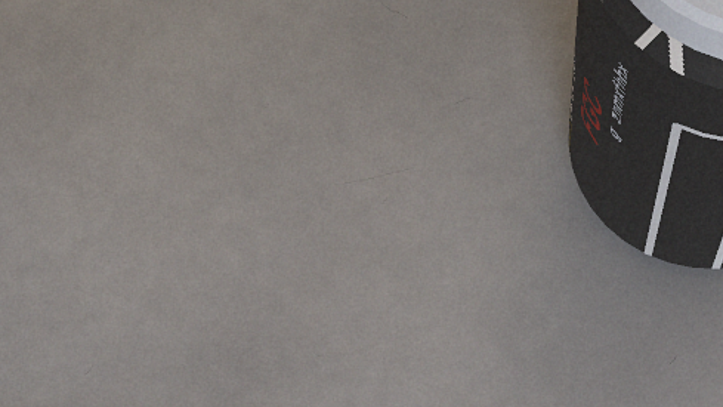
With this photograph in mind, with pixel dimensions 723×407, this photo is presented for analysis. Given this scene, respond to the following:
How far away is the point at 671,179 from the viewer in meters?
0.383

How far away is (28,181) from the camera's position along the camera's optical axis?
0.468 meters

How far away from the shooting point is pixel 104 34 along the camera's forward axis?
48.5 centimetres

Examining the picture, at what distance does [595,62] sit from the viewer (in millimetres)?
369

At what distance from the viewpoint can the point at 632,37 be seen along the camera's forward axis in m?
0.336

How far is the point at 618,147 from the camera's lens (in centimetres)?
38.8

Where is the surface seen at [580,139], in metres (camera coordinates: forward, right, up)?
(0.419, 0.059, 0.017)

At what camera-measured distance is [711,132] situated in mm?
351

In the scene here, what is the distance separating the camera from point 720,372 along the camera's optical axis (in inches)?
16.80

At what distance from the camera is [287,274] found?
0.450 m
